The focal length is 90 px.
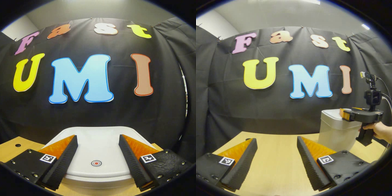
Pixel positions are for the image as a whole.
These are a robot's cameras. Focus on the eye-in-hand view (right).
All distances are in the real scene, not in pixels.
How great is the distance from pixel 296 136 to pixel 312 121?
0.216 metres

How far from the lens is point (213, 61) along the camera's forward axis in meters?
0.632

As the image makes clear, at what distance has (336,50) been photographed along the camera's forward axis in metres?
0.788

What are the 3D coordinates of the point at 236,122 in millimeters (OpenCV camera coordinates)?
(-562, 282, 695)

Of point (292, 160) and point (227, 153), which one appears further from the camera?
point (292, 160)

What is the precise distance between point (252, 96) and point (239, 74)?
11.28 inches

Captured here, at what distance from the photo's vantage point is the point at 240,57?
0.687 meters

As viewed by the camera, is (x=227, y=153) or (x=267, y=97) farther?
(x=267, y=97)

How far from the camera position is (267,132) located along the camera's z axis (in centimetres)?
73.8

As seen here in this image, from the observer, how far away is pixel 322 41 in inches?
30.23

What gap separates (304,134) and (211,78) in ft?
4.054

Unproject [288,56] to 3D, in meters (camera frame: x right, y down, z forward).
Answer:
(-0.033, -0.447, 0.738)

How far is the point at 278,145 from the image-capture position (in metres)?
0.561

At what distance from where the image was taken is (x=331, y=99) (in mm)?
770

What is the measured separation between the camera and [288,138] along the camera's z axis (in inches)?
27.64

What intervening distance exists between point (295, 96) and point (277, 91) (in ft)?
0.542

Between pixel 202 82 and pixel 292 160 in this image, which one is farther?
pixel 202 82
